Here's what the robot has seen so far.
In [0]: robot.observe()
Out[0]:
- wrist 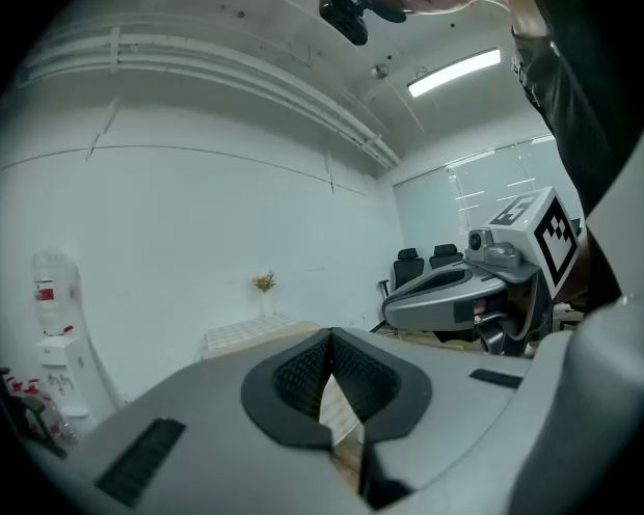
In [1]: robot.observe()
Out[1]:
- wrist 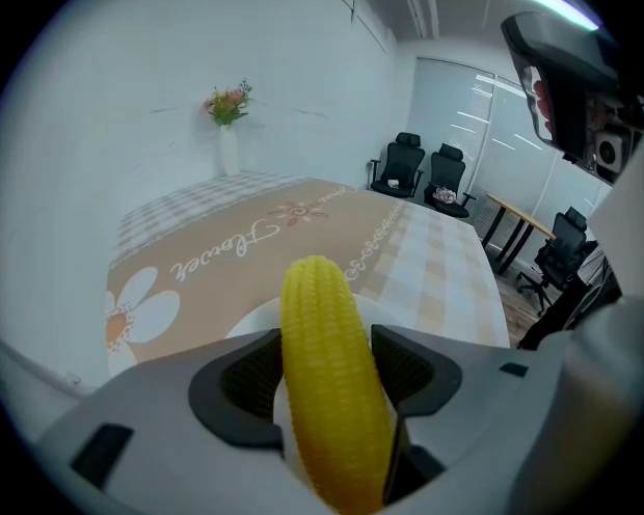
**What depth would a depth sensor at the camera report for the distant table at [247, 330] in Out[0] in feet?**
2.9 ft, roughly.

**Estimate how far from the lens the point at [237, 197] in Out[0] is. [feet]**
3.7 ft from the camera.

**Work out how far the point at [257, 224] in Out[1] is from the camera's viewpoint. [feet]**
Estimated at 0.8 ft.

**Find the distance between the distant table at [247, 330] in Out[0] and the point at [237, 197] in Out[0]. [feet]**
That's roughly 3.2 ft.

